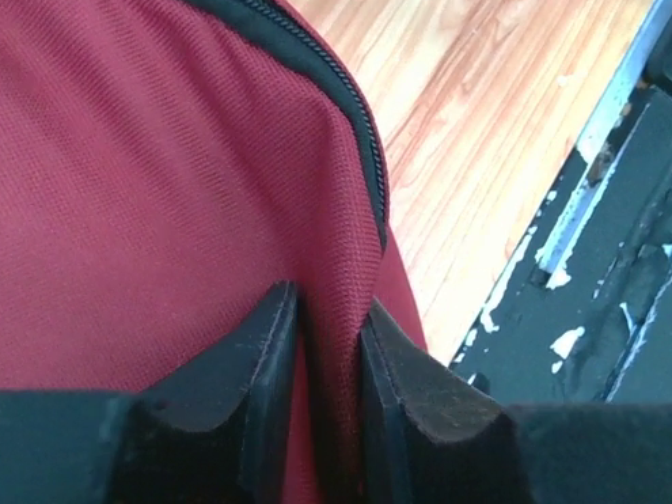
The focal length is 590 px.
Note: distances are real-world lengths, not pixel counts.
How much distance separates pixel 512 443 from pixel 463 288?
7.85 inches

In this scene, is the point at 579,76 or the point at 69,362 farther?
the point at 579,76

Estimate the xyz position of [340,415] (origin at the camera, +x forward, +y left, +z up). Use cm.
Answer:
(12.1, -0.1, -3.3)

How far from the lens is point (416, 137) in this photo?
0.796 feet

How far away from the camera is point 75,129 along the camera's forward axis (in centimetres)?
15.1

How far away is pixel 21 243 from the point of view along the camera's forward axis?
14.2 cm

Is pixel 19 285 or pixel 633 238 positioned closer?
pixel 19 285

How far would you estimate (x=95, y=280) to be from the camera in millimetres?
147

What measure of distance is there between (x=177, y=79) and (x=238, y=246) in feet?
0.155

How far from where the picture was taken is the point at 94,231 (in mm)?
149

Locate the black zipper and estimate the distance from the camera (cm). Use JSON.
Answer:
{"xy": [284, 34], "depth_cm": 14.2}

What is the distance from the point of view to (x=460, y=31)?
9.98 inches

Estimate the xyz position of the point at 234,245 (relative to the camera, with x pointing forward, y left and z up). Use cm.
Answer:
(15.4, 2.7, 0.2)

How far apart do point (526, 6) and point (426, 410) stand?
239 millimetres

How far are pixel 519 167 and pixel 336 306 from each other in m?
0.158

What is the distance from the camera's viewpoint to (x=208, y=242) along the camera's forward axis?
15.4 cm

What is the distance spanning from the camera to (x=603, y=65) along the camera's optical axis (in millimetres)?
265

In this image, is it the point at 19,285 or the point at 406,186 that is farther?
the point at 406,186
